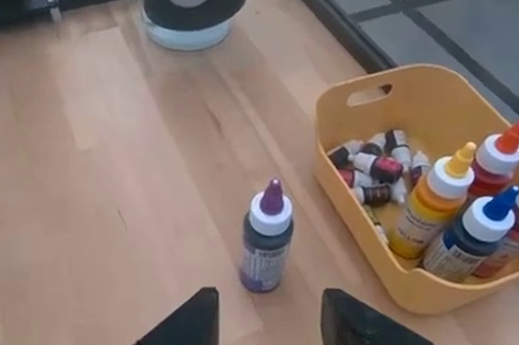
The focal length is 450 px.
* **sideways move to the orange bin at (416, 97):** Right: 16.8 cm.
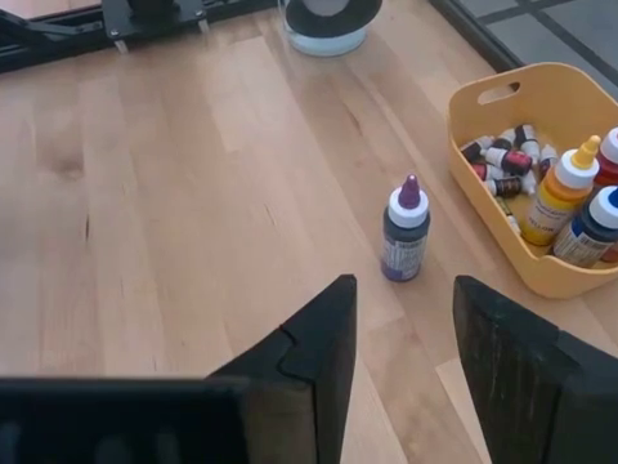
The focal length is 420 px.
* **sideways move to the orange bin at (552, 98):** Right: 17.7 cm.
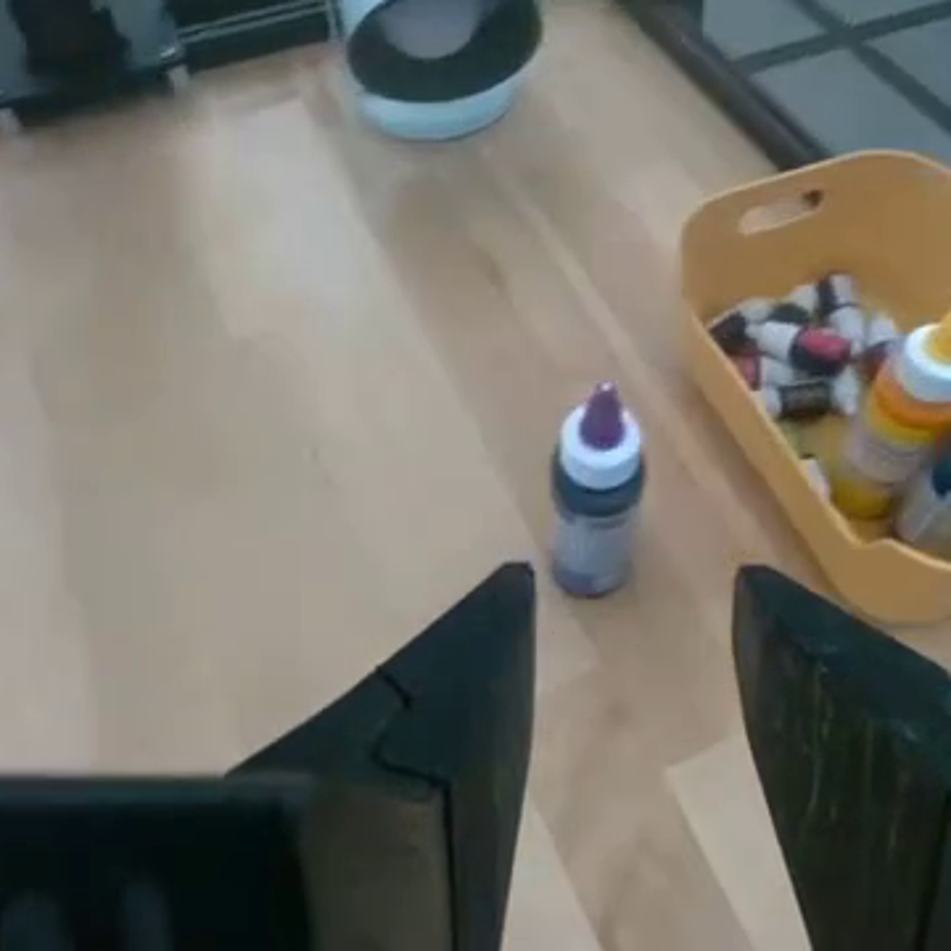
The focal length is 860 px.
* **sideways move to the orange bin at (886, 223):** Right: 15.5 cm.
